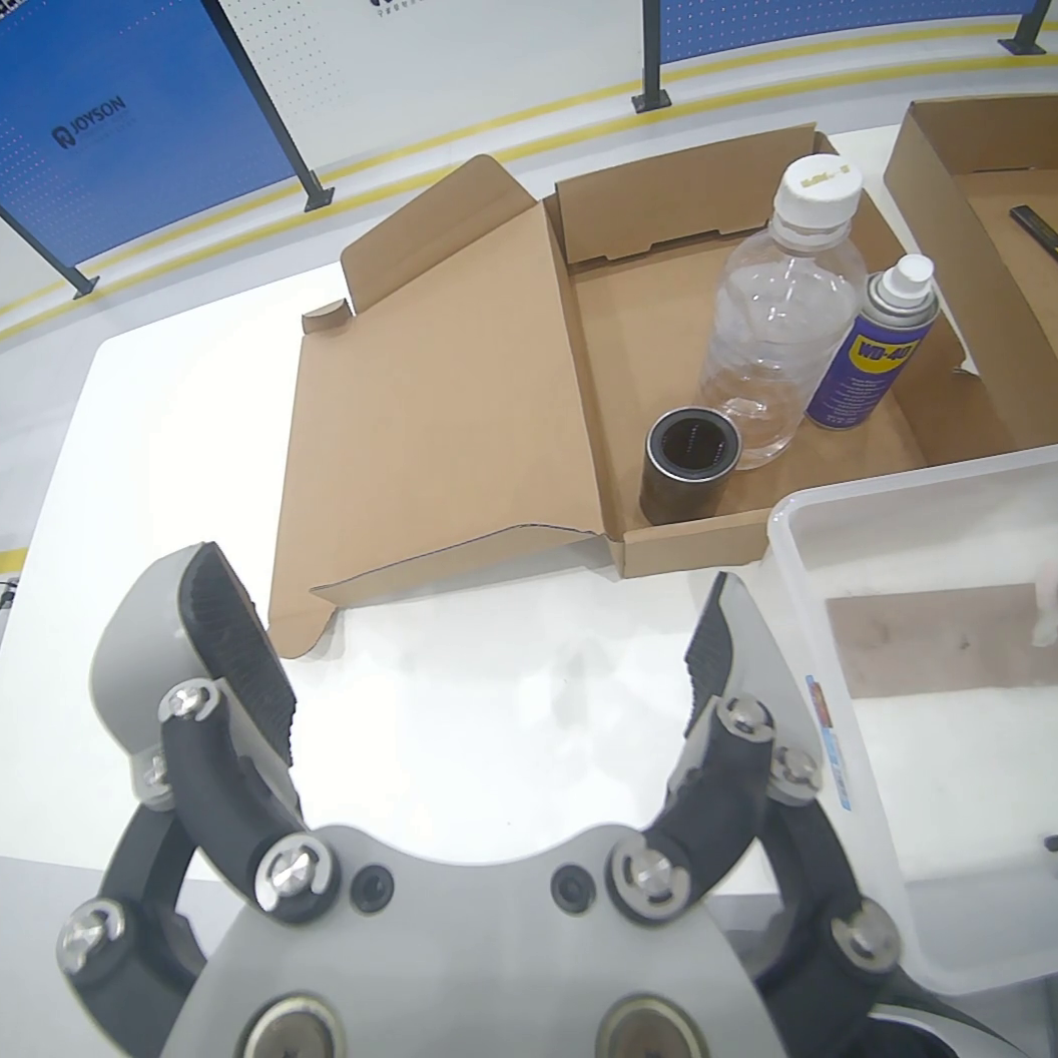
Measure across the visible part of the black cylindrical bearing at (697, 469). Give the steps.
Physical size ≈ 4.5 cm
Edge pixels: (645, 463), (730, 474)
Size in the image = √((730 - 645)² + (474 - 463)²) = 86 px
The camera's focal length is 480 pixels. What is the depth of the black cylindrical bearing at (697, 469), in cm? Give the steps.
Depth = focal length · physical size / size in the image = 480 · 4.5 / 86 = 25.1 cm
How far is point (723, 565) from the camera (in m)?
0.307
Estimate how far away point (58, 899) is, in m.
1.123
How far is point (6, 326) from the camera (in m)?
2.696
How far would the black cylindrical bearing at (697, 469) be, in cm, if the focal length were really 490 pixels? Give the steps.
Depth = focal length · physical size / size in the image = 490 · 4.5 / 86 = 25.6 cm
